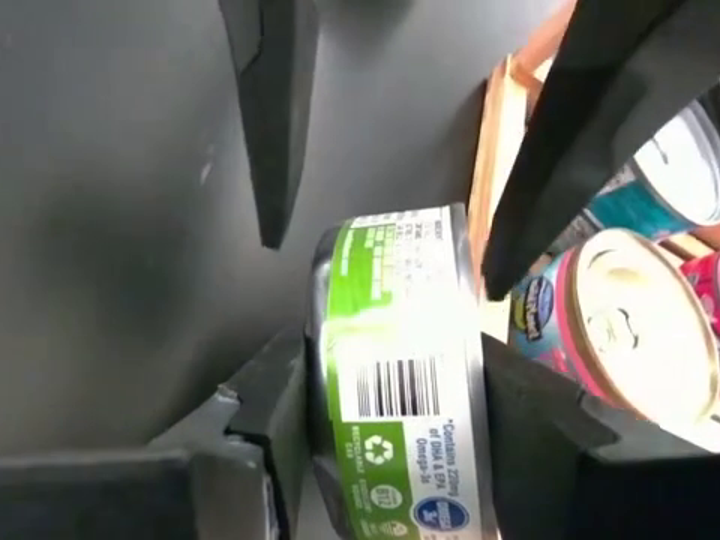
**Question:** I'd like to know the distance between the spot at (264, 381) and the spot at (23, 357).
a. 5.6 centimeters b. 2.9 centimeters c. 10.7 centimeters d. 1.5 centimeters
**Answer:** c. 10.7 centimeters

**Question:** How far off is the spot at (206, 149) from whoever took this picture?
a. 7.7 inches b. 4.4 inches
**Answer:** a. 7.7 inches

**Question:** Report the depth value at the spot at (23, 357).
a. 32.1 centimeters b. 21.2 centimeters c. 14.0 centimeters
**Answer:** c. 14.0 centimeters

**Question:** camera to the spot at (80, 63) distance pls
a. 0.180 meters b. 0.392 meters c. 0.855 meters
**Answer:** a. 0.180 meters

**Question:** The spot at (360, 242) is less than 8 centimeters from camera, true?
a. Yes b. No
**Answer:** b. No

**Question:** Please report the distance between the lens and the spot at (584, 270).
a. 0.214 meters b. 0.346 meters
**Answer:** a. 0.214 meters

